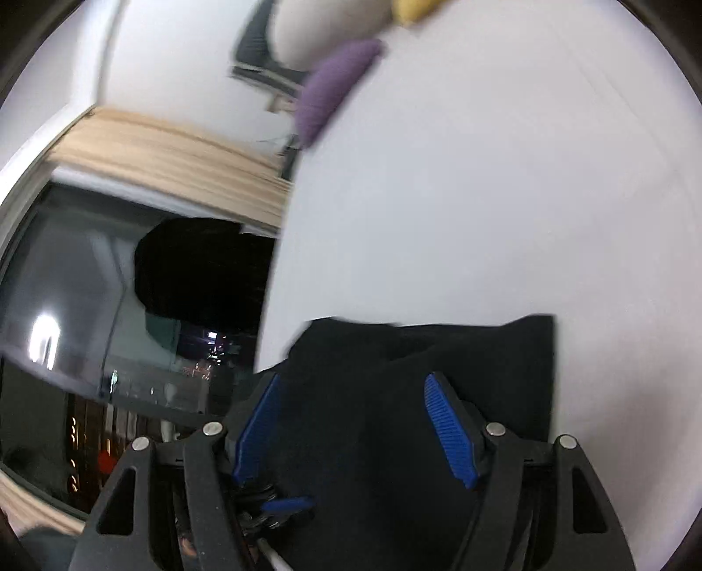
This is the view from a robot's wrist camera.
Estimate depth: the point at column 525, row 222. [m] 0.134 m.
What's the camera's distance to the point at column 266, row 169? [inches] Somewhere near 71.5 in.
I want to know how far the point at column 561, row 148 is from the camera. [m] About 0.114 m.
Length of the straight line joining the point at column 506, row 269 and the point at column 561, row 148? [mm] I get 95 mm.
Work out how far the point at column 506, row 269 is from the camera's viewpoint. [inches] About 5.6 in.
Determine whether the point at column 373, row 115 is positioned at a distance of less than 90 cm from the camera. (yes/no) yes
